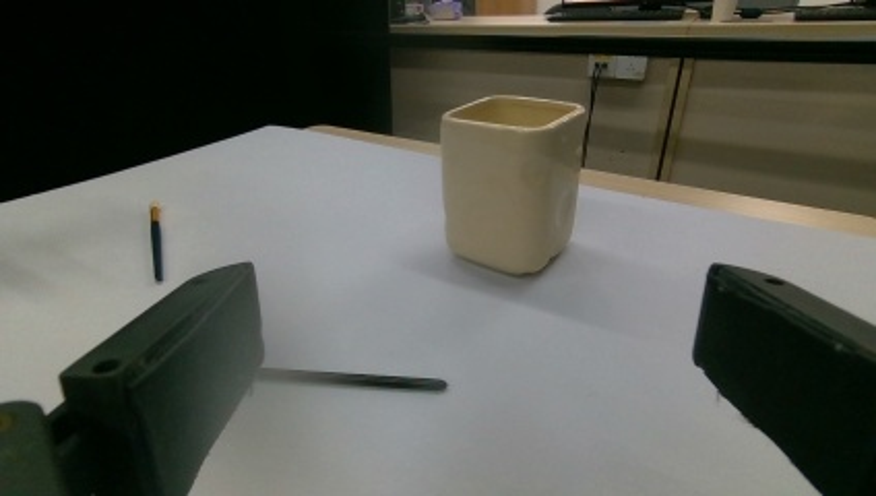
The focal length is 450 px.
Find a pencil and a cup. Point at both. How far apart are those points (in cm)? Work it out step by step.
Pencil: pixel (153, 205), depth ~ 44.9 cm
Cup: pixel (513, 137), depth ~ 27.1 cm
Difference across the image ~ 33.2 cm
Depth difference = 44.9 - 27.1 = 17.8 cm
Distance = sqrt(difference across the image**2 + depth difference**2) = sqrt(33.2**2 + 17.8**2) = 37.7 cm
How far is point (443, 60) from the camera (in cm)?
167.0
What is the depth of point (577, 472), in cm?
19.4
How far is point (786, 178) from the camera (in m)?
1.25
